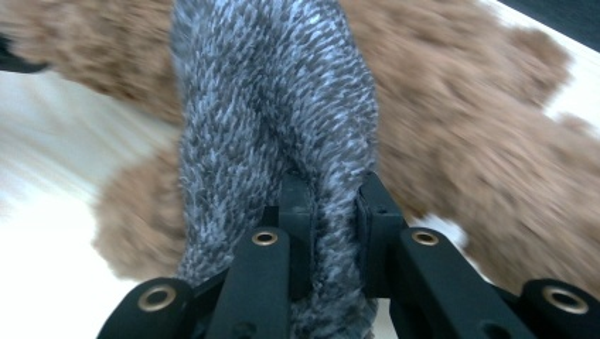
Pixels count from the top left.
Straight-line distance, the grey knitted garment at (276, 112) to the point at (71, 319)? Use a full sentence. Taking depth into account, the grey knitted garment at (276, 112) and the point at (71, 319) are 17.0 cm apart.
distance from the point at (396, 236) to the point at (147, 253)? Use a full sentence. The estimated distance from the point at (147, 253) to the point at (396, 236) is 16.1 cm.
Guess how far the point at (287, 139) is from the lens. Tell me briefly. The scene depth at the point at (287, 139) is 8.9 cm.
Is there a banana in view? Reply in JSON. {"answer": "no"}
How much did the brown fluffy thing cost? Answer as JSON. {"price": null, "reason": "can't tell from the photo"}
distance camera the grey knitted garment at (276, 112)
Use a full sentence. The grey knitted garment at (276, 112) sits 9.0 cm from the camera.
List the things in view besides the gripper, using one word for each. Cloth, plush, table
